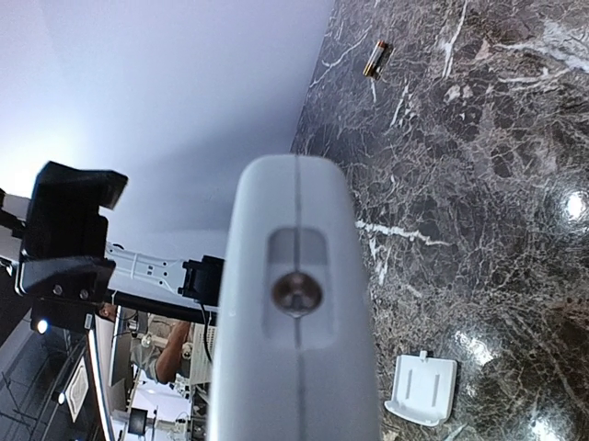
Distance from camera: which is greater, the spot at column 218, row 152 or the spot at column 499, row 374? The spot at column 218, row 152.
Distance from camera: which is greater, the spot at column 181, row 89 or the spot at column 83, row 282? The spot at column 181, row 89.
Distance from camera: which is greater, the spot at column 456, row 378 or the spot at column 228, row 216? The spot at column 228, row 216.
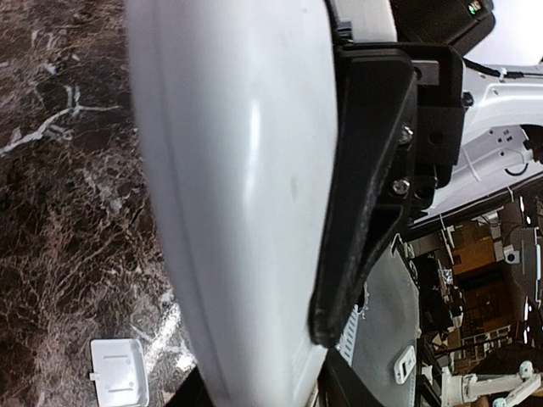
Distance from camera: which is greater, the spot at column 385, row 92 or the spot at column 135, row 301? The spot at column 135, row 301.
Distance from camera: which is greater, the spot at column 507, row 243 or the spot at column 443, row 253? The spot at column 443, row 253.
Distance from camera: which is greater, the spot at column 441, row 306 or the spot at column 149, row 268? The spot at column 441, row 306.
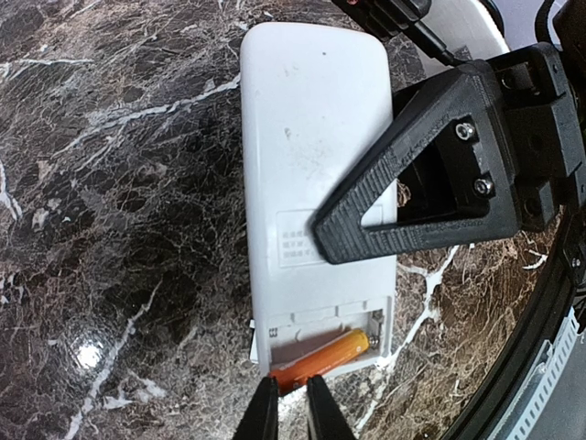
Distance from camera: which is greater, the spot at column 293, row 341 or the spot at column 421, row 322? The spot at column 421, row 322.
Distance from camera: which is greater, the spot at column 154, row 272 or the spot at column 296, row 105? The spot at column 154, row 272.
